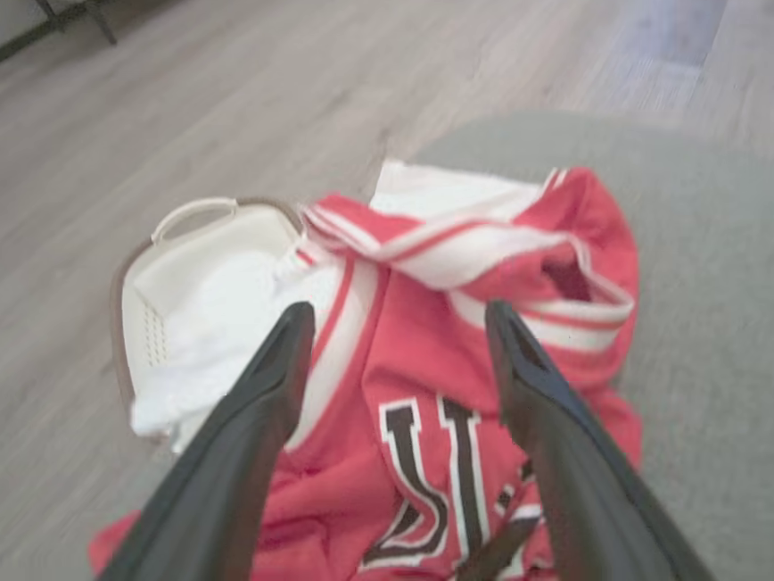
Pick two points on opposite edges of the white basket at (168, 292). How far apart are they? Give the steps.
Physical size ≈ 25.9 cm
Edges: (113, 349), (262, 198)
Size in pixels = √((262 - 113)² + (349 - 198)²) = 212 px
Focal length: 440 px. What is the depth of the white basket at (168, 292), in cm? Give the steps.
Distance from the camera = focal length · physical size / size in pixels = 440 · 25.9 / 212 = 53.8 cm
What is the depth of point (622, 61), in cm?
92.3
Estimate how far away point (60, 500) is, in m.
0.545
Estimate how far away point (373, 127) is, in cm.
90.2
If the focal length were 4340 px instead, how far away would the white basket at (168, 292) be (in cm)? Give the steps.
Distance from the camera = focal length · physical size / size in pixels = 4340 · 25.9 / 212 = 530.2 cm
